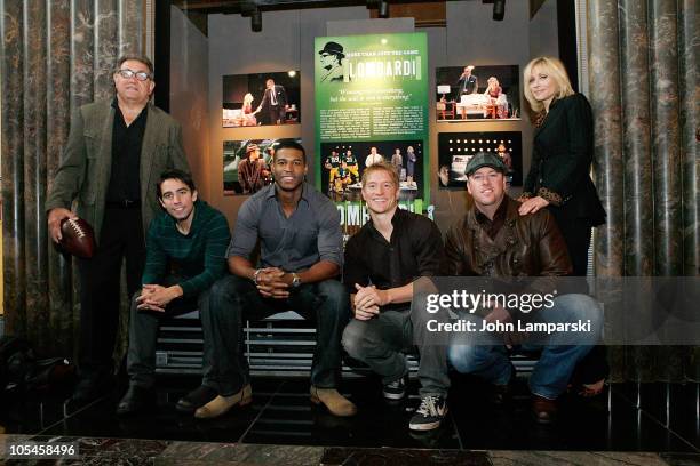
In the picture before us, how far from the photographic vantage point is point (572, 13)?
3.17 m

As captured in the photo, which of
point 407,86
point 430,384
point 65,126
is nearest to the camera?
point 430,384

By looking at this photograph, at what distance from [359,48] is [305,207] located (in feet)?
7.73

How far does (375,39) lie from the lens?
440 centimetres

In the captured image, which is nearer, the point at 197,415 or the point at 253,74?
the point at 197,415

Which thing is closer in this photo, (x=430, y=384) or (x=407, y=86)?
(x=430, y=384)

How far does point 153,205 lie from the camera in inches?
109

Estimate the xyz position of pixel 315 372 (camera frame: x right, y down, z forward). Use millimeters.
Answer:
(-173, 693, 2418)

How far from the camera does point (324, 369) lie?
2.38 metres

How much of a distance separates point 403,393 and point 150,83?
7.31 ft

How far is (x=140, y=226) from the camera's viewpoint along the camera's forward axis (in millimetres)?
2754

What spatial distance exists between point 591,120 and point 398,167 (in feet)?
6.88

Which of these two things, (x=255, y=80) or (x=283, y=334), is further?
(x=255, y=80)

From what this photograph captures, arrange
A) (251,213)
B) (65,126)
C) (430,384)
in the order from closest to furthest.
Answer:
1. (430,384)
2. (251,213)
3. (65,126)

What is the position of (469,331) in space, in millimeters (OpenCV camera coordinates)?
(548, 454, 2240)

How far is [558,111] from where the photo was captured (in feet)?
8.39

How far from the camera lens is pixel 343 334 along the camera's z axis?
2371 mm

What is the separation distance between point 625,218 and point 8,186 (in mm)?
3967

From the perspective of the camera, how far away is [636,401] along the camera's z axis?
2.49m

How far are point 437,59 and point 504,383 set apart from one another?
3456 mm

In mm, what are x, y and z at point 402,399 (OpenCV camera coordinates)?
(269, 860, 2525)

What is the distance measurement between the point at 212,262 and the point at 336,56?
2.66m

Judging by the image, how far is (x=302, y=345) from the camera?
3.00m
